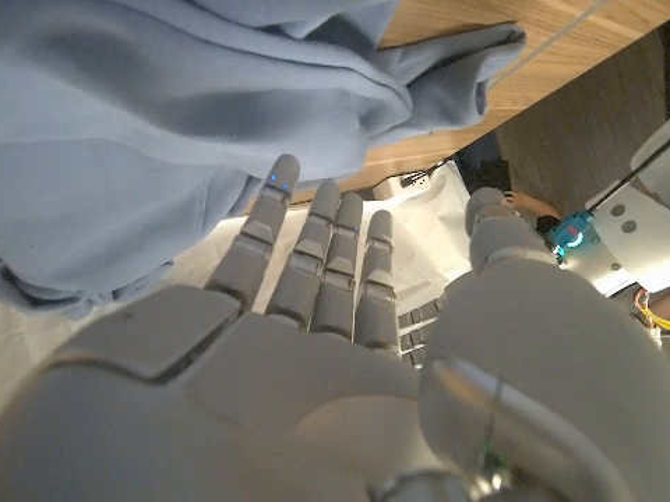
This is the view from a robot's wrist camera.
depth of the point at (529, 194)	1.563 metres.
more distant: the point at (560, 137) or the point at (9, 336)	The point at (560, 137).
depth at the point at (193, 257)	0.610 metres.
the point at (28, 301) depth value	0.422 metres.
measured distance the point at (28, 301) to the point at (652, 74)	1.869 metres.
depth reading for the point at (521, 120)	1.490 metres.
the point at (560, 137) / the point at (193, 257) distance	1.615 metres.
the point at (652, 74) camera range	1.117 metres.
